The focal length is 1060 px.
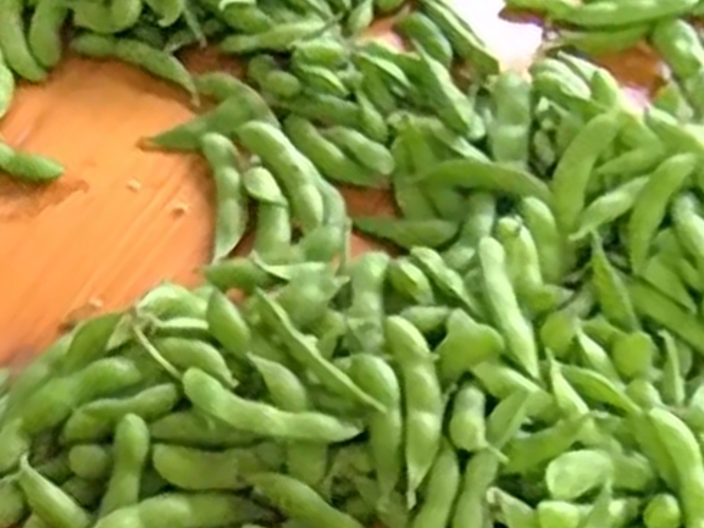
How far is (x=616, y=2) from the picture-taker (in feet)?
1.657

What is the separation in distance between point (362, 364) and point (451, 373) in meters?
0.030

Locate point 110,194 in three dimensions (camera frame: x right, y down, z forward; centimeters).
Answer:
(-10.0, -2.9, 43.2)

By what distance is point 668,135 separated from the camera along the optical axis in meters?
0.416

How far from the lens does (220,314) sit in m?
0.358

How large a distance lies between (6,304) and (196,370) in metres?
0.098

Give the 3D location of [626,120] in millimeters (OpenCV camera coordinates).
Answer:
(102, -53, 420)

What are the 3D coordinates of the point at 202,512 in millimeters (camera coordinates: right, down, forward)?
(-49, 82, 340)

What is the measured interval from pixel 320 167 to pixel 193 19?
9.4 cm

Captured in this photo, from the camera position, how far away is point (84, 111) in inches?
18.02

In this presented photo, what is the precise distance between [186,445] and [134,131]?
16.0 centimetres

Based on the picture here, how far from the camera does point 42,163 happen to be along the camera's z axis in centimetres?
43.2

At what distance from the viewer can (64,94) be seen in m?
0.461

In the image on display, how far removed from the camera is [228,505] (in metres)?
0.345

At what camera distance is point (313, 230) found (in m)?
0.417

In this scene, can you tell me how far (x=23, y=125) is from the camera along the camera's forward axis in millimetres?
445
